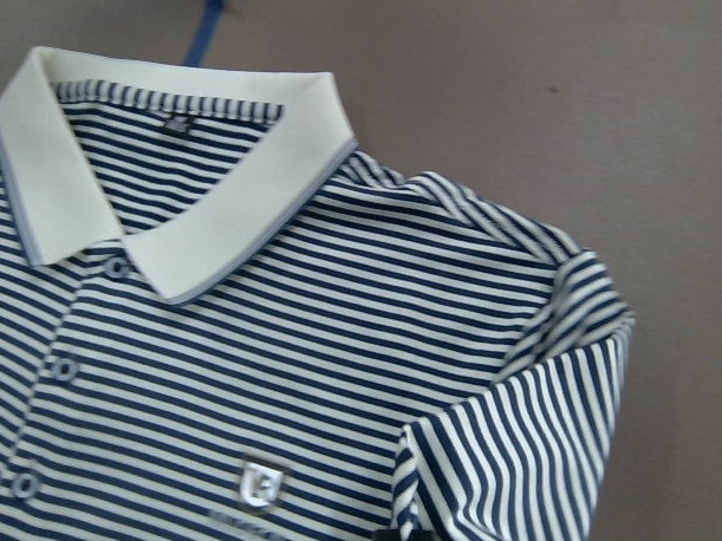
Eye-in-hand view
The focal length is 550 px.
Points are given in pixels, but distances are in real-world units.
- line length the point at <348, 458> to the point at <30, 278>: 0.17 metres
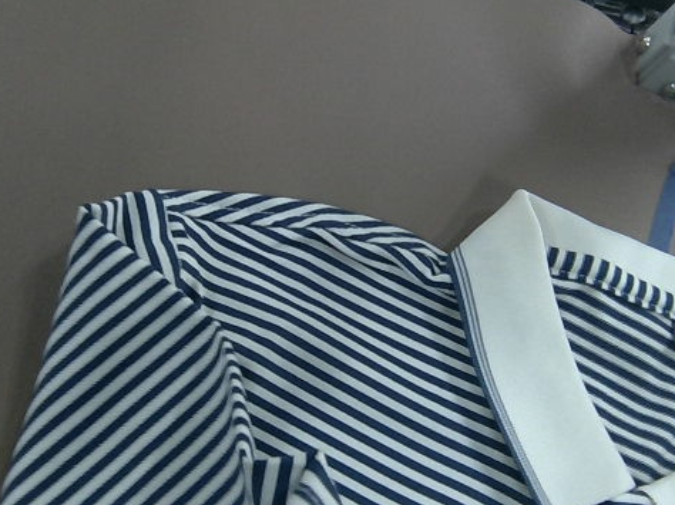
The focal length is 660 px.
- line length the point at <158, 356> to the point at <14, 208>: 0.08 metres
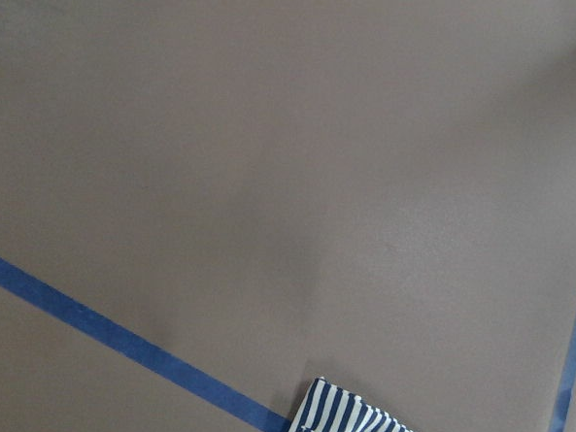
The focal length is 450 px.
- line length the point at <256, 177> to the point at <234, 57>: 0.07 metres
